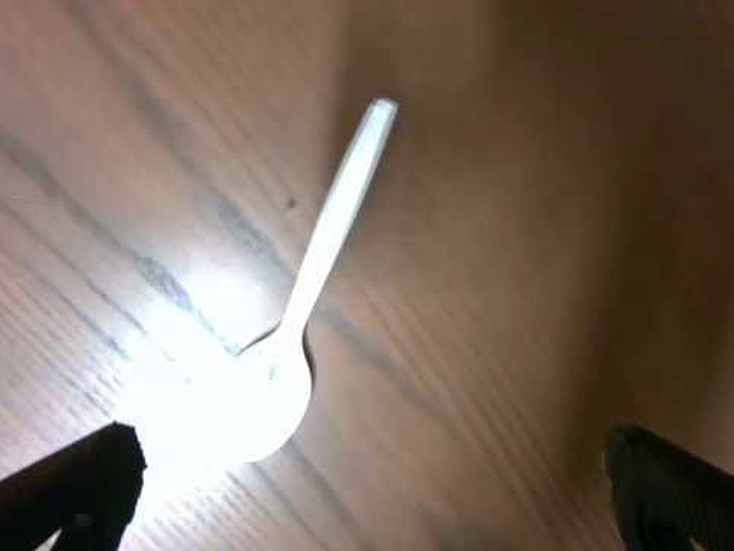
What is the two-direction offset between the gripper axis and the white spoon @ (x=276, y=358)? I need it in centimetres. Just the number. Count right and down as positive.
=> [-4.0, 5.5]
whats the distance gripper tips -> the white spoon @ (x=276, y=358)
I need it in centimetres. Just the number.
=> 12.8
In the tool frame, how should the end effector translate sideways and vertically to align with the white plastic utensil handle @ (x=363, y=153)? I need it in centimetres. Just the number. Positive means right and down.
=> [-0.2, -2.8]
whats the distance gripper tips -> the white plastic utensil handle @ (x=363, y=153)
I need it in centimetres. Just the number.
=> 13.4
